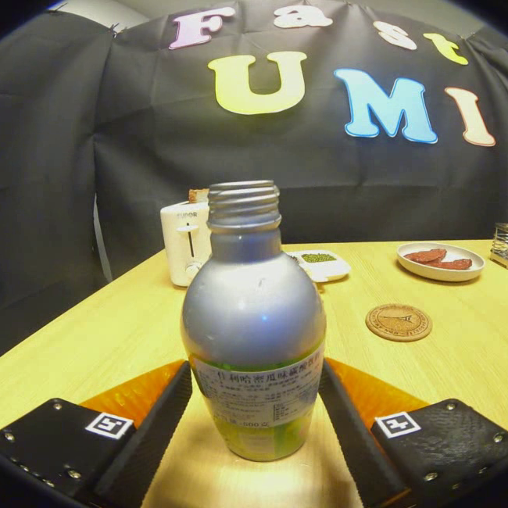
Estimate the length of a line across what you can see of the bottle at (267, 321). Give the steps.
Physical span ≈ 6.1 cm
Edge pixels: (181, 321), (325, 321)
Span in pixels = 325 - 181 = 144 px
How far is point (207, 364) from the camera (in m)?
0.097
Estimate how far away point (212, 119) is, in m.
0.628
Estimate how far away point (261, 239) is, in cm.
9.9
